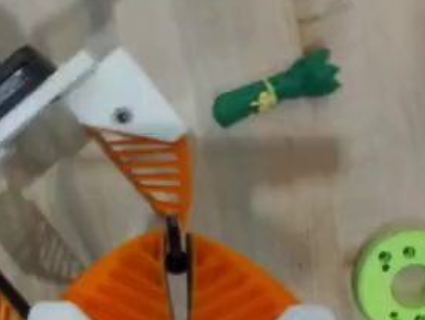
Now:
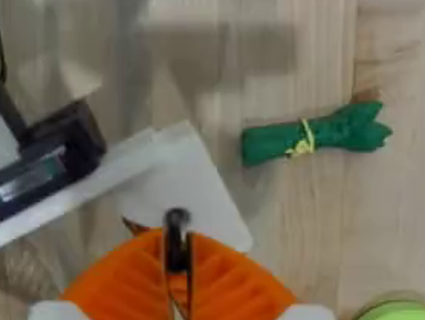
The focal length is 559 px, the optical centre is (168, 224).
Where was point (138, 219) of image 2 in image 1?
[91, 120]
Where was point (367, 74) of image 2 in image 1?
[311, 29]
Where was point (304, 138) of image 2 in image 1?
[265, 90]
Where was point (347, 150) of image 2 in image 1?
[309, 97]
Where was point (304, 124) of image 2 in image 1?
[264, 80]
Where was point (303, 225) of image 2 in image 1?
[288, 173]
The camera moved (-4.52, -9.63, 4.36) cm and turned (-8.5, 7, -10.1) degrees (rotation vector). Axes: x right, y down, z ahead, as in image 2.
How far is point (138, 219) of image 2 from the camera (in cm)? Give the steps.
Same point in image 1: (91, 120)
Lens distortion: small
Corrected for the turn = (91, 120) rotated by (8.5, -7, 10.1) degrees = (44, 9)
Disparity in y = 9 - 219 = -210 px
Pixels from centre = 9 - 224 = -215 px
Depth = (focal length · move down - pixels from centre · move ahead) / disparity = (559 · (-9.63) - (-215) · 4.36) / (-210) = (-5383.17 - (-937.4)) / (-210) = -4445.77 / (-210) = 21.2 cm
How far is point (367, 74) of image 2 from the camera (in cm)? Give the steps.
Same point in image 1: (311, 29)
Lens distortion: small
Corrected for the turn = (311, 29) rotated by (8.5, -7, 10.1) degrees = (287, -38)
Disparity in y = -38 - 74 = -112 px
Pixels from centre = -38 - 224 = -262 px
Depth = (focal length · move down - pixels from centre · move ahead) / disparity = (559 · (-9.63) - (-262) · 4.36) / (-112) = (-5383.17 - (-1142.32)) / (-112) = -4240.85 / (-112) = 37.9 cm
